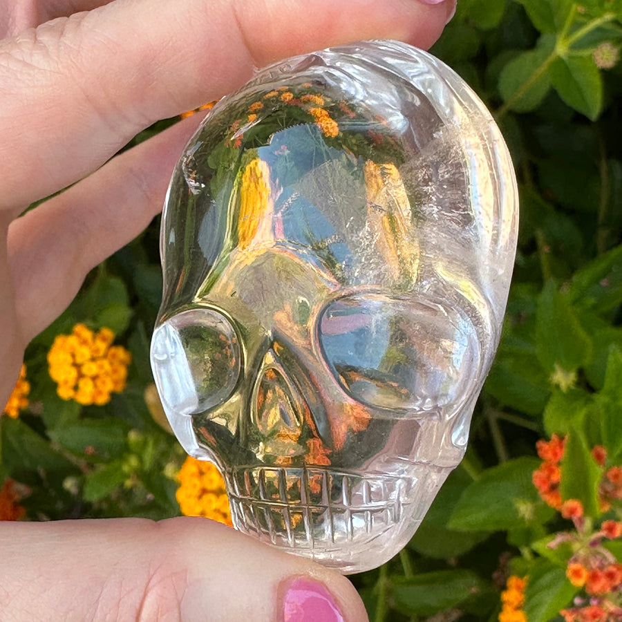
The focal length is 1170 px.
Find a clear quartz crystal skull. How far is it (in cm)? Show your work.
Position in the image: (337, 294)
Endpoints: (304, 551), (370, 41)
Apparent span = sqrt((370 - 304)**2 + (551 - 41)**2) = 514 px
Physical span ~ 6.2 cm
Distance from the camera = focal length * physical span / apparent span = 1170 * 6.2 / 514 = 14.1 cm
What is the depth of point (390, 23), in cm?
15.7
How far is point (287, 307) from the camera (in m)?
0.14
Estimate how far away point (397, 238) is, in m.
0.14
